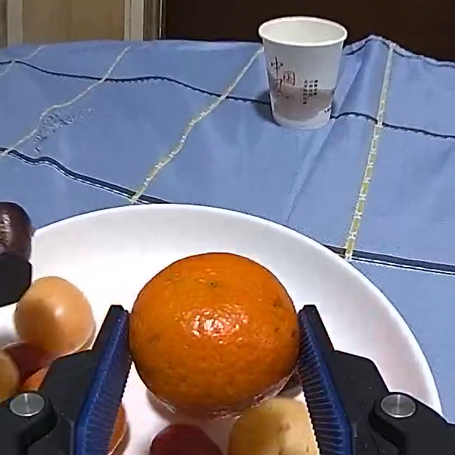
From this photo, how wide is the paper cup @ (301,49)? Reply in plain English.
To fit around the paper cup @ (301,49), the fingers should spread 5.9 cm.
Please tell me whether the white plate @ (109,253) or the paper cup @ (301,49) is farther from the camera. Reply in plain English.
Given the white plate @ (109,253) and the paper cup @ (301,49), the farther one from the lens is the paper cup.
